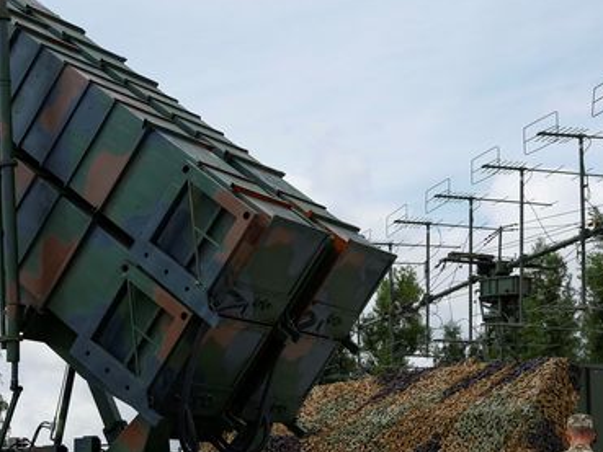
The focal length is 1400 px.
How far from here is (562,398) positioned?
16921 mm

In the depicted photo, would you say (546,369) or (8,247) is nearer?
(8,247)

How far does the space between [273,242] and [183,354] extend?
101 cm

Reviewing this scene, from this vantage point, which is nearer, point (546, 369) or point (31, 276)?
point (31, 276)

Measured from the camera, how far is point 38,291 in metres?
10.4

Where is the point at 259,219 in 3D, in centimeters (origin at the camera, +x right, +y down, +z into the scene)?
(-29, -4, 953)

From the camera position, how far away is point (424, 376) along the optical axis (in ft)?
66.0

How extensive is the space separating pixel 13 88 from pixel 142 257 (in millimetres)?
1802

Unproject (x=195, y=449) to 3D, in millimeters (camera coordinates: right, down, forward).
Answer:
(-784, 1651, 10293)

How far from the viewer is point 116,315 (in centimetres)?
1003

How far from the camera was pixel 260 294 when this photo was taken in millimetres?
10050

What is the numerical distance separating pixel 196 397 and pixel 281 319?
0.85 metres

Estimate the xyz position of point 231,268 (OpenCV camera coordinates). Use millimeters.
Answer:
(-483, 292, 9616)

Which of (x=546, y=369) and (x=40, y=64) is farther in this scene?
(x=546, y=369)

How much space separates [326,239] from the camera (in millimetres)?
10332

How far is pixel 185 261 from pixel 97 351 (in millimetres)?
988

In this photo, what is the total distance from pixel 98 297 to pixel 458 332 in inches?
1217

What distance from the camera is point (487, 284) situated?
25.2m

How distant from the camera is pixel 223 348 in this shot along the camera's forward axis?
10.2 m

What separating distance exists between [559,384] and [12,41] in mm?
8886

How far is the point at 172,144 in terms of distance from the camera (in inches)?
388
